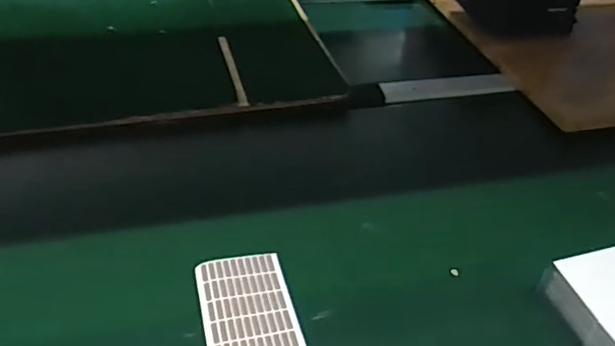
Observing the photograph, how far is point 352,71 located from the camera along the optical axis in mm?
1454

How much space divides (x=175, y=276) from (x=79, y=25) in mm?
514

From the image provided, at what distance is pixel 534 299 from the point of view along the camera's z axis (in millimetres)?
515

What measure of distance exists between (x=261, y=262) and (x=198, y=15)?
517mm

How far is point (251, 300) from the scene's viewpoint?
1.655 feet

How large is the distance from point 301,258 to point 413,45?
39.18 inches

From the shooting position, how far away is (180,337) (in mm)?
479

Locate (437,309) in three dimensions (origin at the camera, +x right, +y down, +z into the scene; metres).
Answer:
(0.121, 0.127, 0.532)

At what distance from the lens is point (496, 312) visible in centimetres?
51.2

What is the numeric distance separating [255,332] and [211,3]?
62.6cm

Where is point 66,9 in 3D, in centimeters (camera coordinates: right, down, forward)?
(-39.3, -26.7, 88.6)

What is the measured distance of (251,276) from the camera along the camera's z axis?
0.524m

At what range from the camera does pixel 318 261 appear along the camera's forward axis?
56.2cm

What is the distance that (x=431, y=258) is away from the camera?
22.30 inches

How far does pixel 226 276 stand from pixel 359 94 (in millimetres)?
361

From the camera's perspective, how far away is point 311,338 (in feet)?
1.572

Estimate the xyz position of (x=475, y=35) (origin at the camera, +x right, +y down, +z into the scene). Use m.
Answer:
(0.279, -0.230, 0.914)

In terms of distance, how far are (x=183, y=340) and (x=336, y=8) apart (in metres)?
0.731
